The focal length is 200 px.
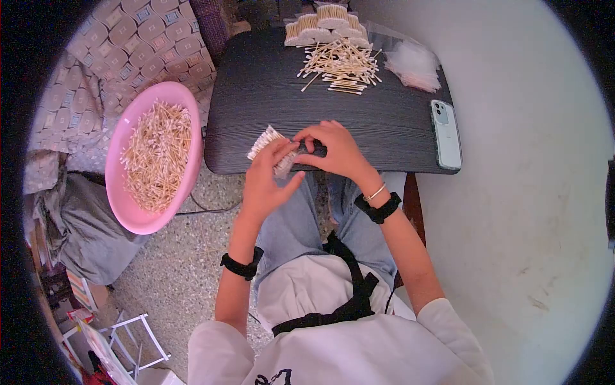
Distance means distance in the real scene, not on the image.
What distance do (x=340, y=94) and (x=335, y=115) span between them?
0.052m

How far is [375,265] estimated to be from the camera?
42.3 centimetres

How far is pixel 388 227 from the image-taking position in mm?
327

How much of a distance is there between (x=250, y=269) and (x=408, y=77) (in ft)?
1.731

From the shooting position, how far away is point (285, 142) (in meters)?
0.315

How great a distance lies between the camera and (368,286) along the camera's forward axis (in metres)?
0.380

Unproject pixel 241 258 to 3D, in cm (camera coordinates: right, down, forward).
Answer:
(-13.8, 9.3, 30.6)

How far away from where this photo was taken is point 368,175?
0.322m

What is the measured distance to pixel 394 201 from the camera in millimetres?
328

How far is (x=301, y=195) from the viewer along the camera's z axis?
0.418 meters

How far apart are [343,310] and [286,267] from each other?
154 millimetres

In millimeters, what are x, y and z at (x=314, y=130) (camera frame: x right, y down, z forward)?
(-12, -121, 310)

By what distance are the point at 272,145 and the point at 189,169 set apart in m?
0.166

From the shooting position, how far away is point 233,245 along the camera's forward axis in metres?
0.302

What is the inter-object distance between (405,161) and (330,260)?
0.259 meters

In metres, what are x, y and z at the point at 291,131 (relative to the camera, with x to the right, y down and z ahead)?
(-0.056, -0.132, 0.340)

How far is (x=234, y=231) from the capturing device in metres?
0.298
